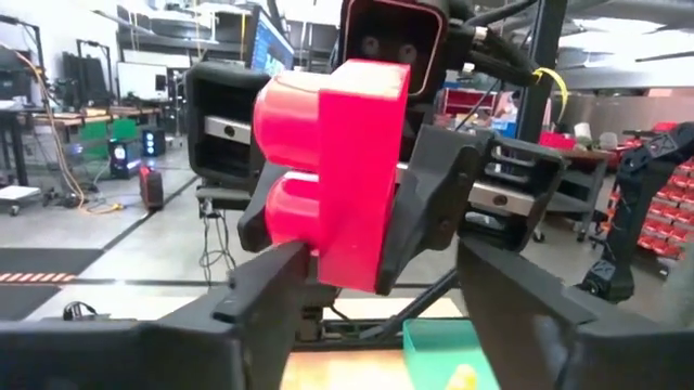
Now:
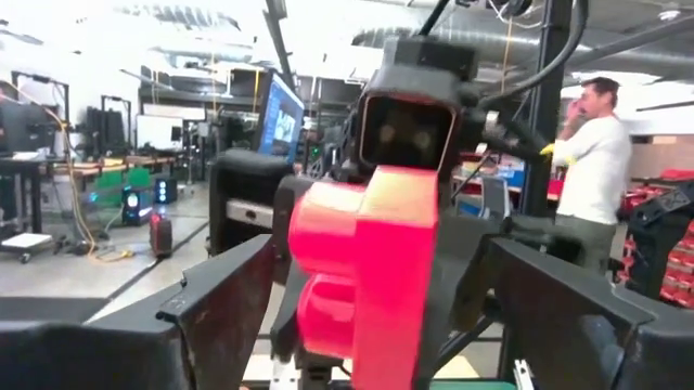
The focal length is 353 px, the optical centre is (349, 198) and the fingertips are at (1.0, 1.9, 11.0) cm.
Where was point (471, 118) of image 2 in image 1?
[458, 30]
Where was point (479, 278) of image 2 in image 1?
[457, 195]
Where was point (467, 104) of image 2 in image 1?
[456, 16]
